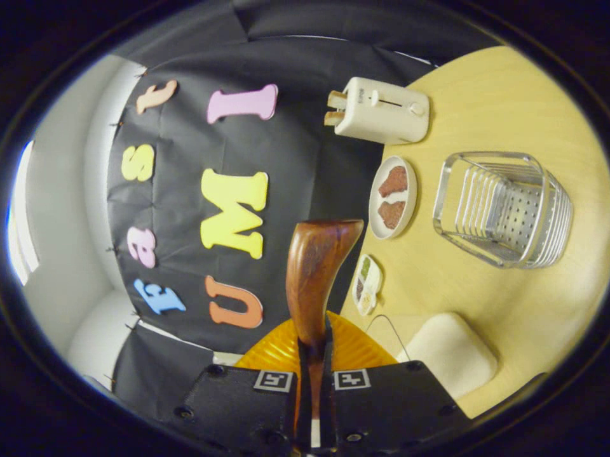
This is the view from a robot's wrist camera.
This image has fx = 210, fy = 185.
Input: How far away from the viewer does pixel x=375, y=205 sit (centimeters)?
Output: Approx. 55.2 cm
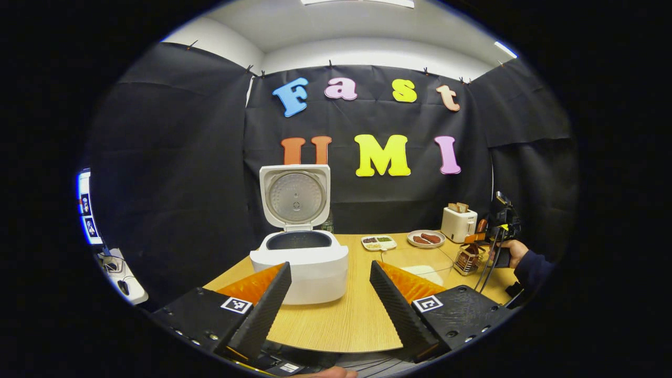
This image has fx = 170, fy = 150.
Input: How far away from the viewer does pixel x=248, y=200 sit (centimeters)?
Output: Approx. 96.9 cm
